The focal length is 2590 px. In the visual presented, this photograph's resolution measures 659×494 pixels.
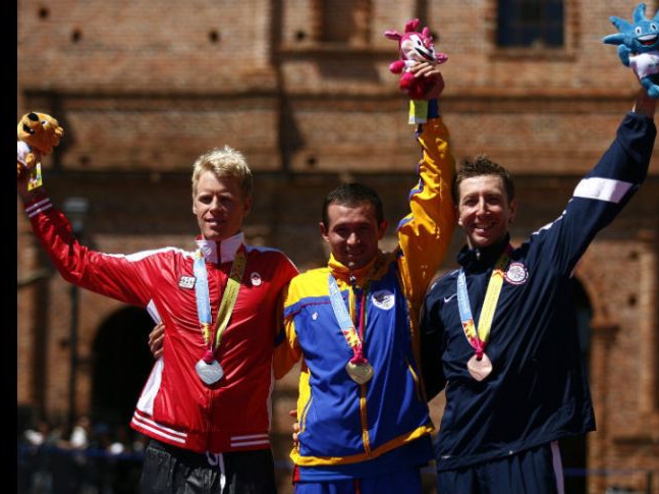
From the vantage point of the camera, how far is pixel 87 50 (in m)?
39.5

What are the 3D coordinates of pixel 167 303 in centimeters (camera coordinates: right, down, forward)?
(-78, 27, 1244)

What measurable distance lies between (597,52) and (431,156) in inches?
1067

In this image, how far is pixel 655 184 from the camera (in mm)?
38001

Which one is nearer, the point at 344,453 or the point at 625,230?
the point at 344,453

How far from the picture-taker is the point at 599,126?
1516 inches

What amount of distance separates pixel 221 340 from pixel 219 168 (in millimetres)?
831

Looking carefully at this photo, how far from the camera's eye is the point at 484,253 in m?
12.0

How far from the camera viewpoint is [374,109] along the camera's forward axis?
1525 inches

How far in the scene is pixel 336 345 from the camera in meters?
11.6

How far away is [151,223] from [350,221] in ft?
88.3

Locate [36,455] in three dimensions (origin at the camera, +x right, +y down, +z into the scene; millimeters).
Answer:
(-3694, 2630, 32587)

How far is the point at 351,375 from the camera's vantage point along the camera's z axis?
448 inches

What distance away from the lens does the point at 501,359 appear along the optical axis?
11402 mm

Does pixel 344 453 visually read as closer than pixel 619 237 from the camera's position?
Yes

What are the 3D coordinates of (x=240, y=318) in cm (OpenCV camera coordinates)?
(-41, 33, 1207)

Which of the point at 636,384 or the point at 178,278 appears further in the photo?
the point at 636,384

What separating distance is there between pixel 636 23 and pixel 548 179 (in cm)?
2640

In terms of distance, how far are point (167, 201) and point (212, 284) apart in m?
26.4

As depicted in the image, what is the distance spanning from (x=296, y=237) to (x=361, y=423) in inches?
1064

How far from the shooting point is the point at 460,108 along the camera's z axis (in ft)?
127
